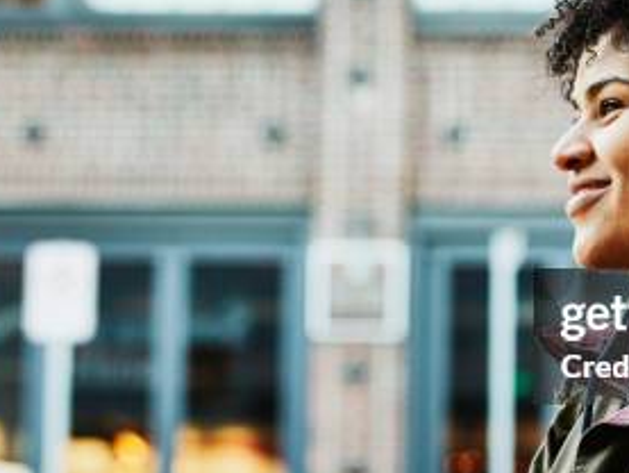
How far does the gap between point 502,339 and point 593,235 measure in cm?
939

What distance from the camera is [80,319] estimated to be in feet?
32.2

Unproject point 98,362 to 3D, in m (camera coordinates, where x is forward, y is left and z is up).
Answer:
(12.67, 1.37, -0.80)

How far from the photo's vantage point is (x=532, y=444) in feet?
39.7

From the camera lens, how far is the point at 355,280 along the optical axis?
12225 millimetres

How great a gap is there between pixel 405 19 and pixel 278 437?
277cm

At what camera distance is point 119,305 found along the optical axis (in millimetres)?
12740

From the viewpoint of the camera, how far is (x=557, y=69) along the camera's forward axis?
7.91ft

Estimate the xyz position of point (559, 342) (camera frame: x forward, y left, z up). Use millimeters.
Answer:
(2247, -280, -121)

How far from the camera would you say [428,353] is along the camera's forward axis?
12396mm

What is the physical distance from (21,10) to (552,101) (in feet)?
11.5

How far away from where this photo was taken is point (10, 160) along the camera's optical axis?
12740mm

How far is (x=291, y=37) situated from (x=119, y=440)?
278cm

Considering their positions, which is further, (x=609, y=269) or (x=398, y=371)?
(x=398, y=371)

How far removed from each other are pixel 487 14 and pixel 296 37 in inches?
48.3

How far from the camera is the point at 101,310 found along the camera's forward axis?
12.7 metres

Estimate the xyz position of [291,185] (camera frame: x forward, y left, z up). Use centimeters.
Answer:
(1255, 14, 33)

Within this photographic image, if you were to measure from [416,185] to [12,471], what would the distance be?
3182 millimetres

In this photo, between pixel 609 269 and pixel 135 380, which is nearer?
pixel 609 269

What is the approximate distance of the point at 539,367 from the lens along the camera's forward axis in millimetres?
2393

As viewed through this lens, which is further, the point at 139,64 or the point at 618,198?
the point at 139,64
